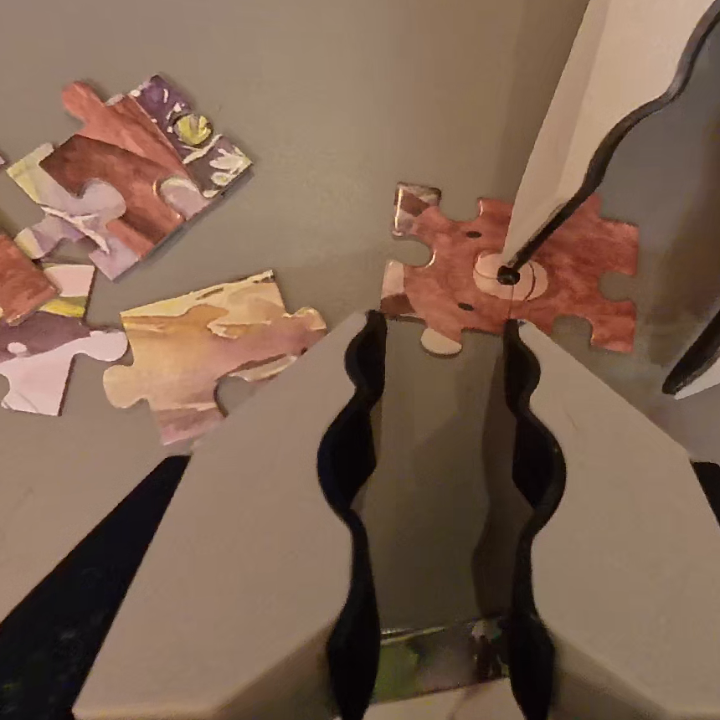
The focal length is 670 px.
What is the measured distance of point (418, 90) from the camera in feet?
0.57

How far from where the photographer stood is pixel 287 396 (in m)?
0.11

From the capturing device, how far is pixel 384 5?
0.18 metres

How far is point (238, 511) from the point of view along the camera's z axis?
8.8 centimetres

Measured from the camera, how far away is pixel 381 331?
139mm

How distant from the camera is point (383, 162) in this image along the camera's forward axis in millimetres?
169

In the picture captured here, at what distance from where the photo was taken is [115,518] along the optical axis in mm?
90

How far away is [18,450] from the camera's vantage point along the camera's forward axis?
150mm

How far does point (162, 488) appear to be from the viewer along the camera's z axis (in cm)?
9.4
